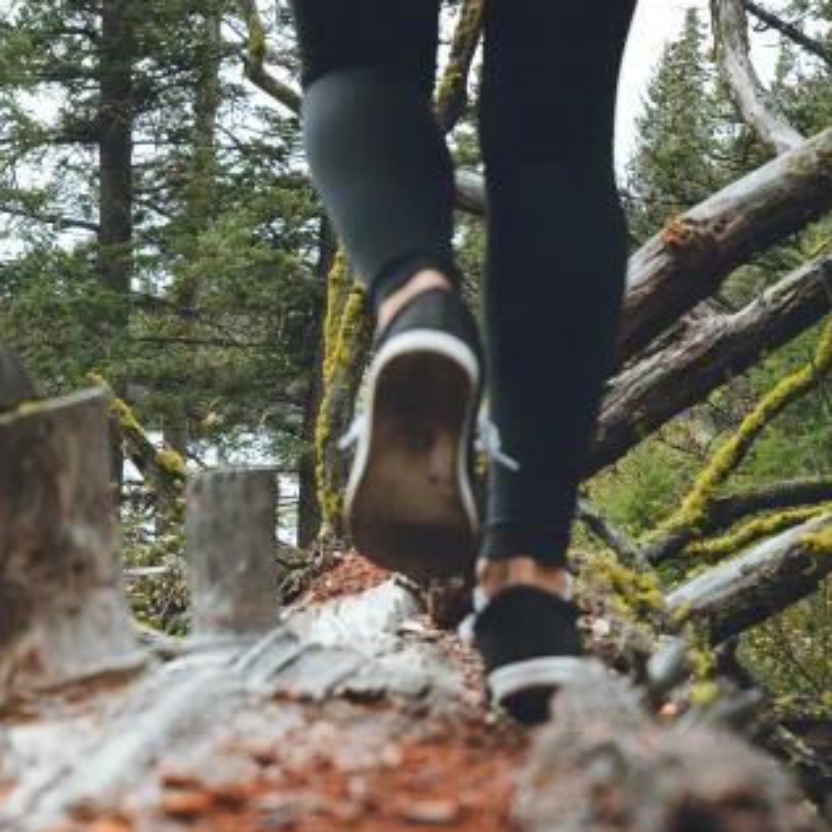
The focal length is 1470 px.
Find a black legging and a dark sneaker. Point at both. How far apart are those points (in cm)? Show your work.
Black legging: pixel (534, 61), depth: about 115.3 cm
Dark sneaker: pixel (418, 442), depth: about 115.5 cm
Difference in the image plane: about 31.3 cm
Depth difference = 115.5 - 115.3 = 0.2 cm
Distance = sqrt(difference in the image plane^2 + depth difference^2) = sqrt(31.3^2 + 0.2^2) = 31.3 cm
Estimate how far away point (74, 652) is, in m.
1.000
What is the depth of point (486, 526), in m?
1.225
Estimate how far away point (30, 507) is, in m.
0.979
